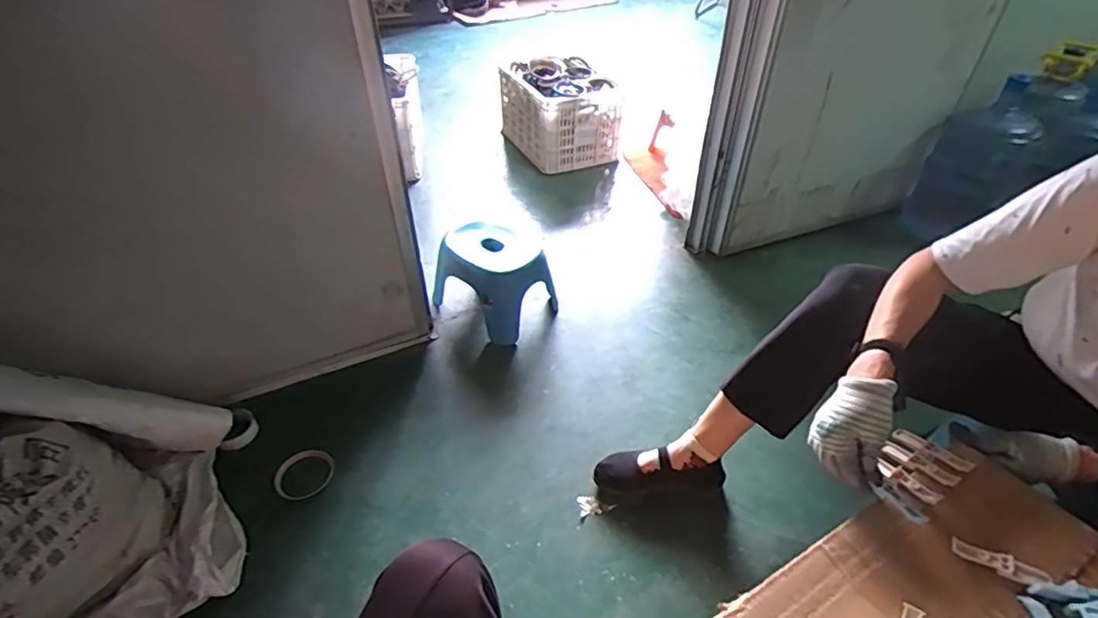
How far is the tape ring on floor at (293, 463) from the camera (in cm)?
107.4
